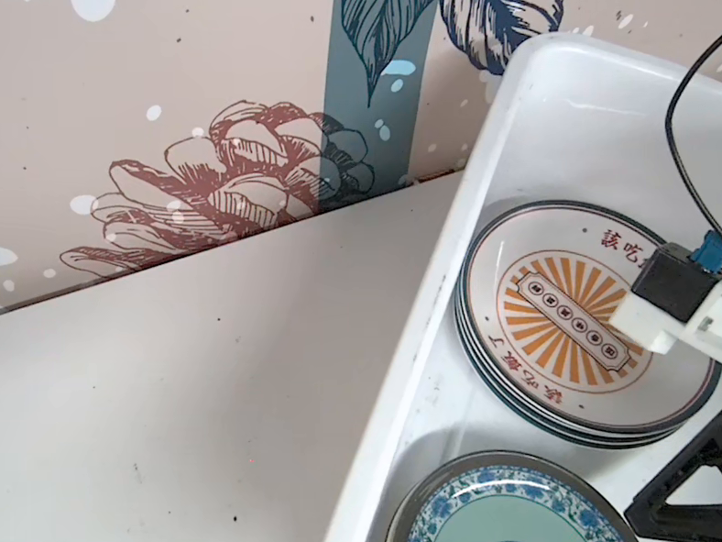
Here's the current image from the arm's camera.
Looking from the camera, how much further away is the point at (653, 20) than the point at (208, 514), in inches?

8.4 in

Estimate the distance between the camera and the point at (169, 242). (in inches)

19.4 in

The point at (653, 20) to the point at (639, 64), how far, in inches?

7.0 in

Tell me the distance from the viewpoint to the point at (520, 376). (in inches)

17.4 in

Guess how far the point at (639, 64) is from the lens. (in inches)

17.7 in

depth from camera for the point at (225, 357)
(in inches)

17.5 in

